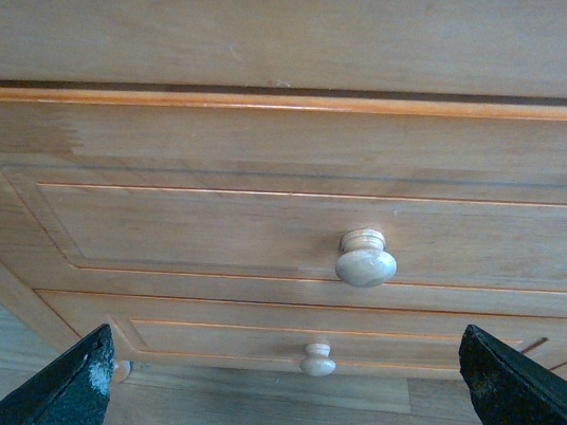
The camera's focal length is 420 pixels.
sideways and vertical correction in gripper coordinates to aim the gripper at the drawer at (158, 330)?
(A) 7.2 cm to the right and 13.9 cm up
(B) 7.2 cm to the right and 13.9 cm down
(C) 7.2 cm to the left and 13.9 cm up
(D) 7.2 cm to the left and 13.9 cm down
D

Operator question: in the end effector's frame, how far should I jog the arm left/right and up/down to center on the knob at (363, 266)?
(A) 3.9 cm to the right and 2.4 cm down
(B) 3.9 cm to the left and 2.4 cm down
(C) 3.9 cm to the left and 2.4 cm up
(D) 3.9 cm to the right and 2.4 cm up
A

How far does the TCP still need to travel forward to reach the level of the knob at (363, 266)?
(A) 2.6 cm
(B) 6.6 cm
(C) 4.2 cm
B

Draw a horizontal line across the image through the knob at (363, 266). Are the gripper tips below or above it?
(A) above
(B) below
B

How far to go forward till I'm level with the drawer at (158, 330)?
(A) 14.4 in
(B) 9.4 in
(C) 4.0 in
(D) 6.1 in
D

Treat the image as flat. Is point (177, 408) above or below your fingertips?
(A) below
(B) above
A

